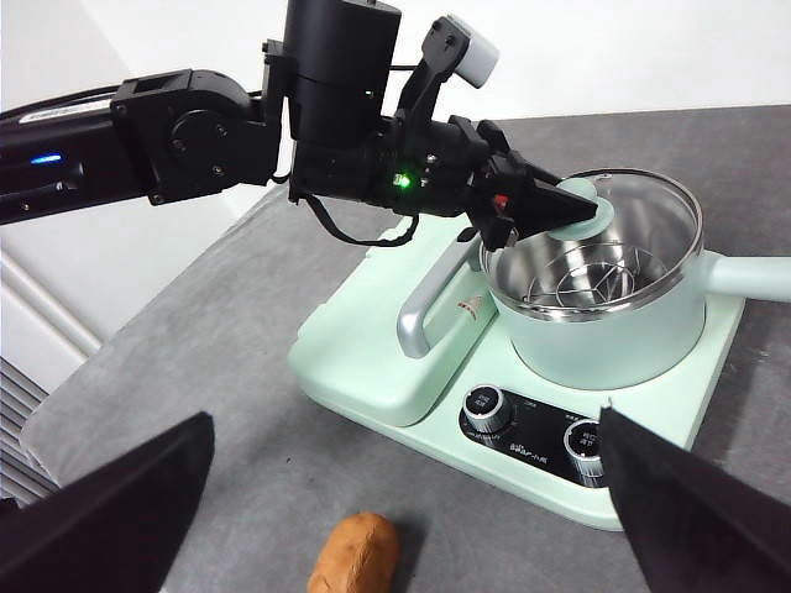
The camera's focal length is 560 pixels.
You're looking through the wrist camera. How would you move to aim straight at the orange-brown potato? (Unit: millimetres) No need to be exact.
=> It needs 34 mm to the left and 252 mm down.
What advance is still needed to bring the fingertips level with the orange-brown potato? (Unit: millimetres) No need to be exact.
=> Estimated 205 mm.
